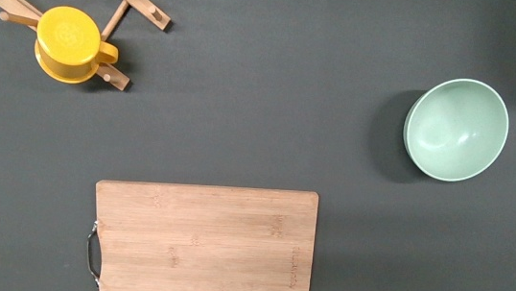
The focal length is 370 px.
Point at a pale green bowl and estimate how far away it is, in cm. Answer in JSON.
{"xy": [458, 130], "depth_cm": 53.2}
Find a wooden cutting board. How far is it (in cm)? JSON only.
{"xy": [206, 254], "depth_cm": 57.2}
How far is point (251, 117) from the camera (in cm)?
54.0
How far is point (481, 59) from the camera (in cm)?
52.1
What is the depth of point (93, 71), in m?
0.48
